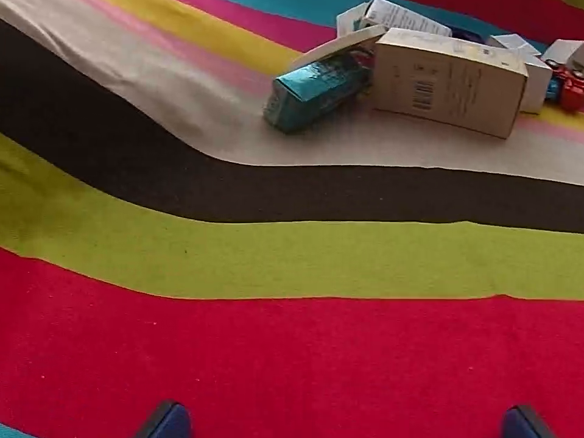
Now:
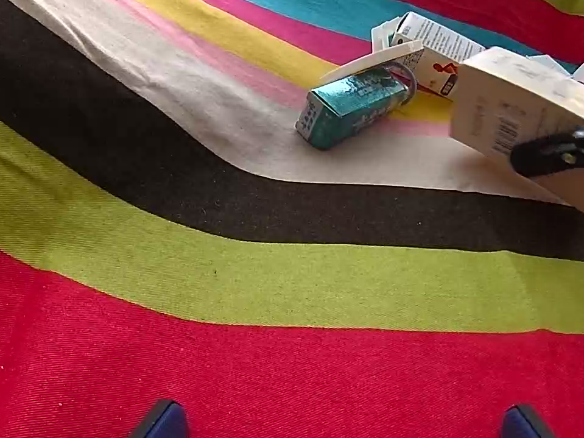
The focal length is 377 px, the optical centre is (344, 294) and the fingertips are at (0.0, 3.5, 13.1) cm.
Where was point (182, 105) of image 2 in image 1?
[154, 99]
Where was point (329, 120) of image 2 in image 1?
[294, 105]
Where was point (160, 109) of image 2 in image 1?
[132, 104]
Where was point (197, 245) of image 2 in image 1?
[169, 228]
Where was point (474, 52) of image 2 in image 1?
[438, 34]
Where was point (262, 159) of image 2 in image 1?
[231, 145]
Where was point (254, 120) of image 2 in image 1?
[223, 110]
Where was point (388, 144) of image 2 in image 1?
[352, 126]
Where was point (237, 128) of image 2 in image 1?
[207, 118]
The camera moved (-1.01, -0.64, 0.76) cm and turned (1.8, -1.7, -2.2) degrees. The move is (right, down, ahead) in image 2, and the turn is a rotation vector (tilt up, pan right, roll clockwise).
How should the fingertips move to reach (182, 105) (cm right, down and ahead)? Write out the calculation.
Match in image 1: (154, 99)
Lens distortion: too large to triangulate
Estimated depth: about 14.8 cm
Right of the camera: about -7.5 cm
Down from the camera: about -8.8 cm
Offset = (right, down, depth) - fingertips = (-7.5, -8.8, 14.8) - (0.0, 3.5, 13.1) = (-7.5, -12.3, 1.7) cm
Between the fingers? no
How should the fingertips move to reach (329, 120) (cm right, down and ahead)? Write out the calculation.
Match in image 1: (294, 105)
Lens distortion: too large to triangulate
Estimated depth: about 18.4 cm
Right of the camera: about -0.8 cm
Down from the camera: about -9.2 cm
Offset = (right, down, depth) - fingertips = (-0.8, -9.2, 18.4) - (0.0, 3.5, 13.1) = (-0.8, -12.7, 5.3) cm
Between the fingers? no
